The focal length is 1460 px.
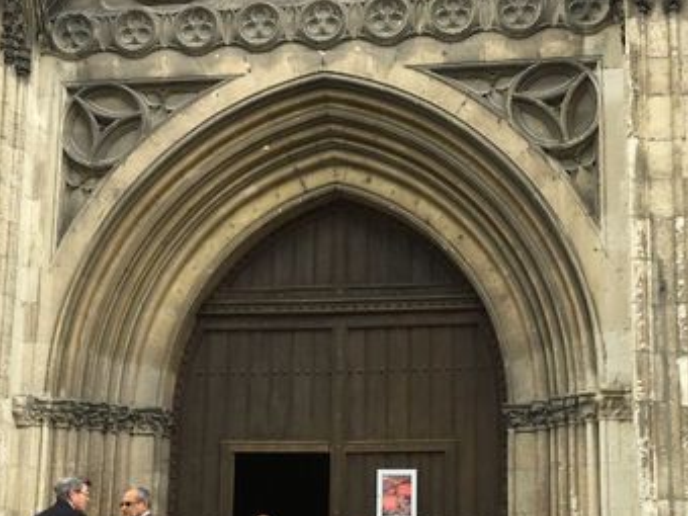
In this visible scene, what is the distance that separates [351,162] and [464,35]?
1.43 m

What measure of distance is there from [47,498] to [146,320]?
63.4 inches

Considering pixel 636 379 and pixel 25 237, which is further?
pixel 25 237

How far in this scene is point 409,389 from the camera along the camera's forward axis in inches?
466

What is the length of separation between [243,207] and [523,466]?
311cm

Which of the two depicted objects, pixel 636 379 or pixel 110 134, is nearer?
pixel 636 379

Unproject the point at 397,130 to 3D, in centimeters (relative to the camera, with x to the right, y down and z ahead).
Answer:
(43, -101, 1156)

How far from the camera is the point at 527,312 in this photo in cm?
1128

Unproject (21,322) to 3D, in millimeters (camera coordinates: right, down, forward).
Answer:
(-2484, 496, 11375)

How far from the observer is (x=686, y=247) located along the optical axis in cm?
979

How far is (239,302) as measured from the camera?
40.2 ft

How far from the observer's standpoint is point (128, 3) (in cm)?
1203

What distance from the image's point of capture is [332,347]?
12.0 m

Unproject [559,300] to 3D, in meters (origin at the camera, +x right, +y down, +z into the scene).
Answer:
(1.62, 0.32, 10.95)

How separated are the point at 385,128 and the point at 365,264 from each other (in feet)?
3.95

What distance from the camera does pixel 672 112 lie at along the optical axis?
1002cm

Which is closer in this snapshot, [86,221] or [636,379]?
[636,379]

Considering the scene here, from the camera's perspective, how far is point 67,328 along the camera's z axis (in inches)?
453

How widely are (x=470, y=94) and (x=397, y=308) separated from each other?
1.89 meters

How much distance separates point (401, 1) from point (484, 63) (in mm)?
863

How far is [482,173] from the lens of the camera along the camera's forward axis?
1127cm
